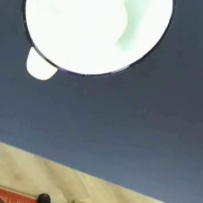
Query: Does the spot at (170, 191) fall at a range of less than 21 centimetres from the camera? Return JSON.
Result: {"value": false}
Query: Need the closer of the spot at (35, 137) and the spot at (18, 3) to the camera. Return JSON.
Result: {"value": "spot at (18, 3)"}
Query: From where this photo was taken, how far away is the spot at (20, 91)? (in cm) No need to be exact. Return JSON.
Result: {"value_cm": 40}
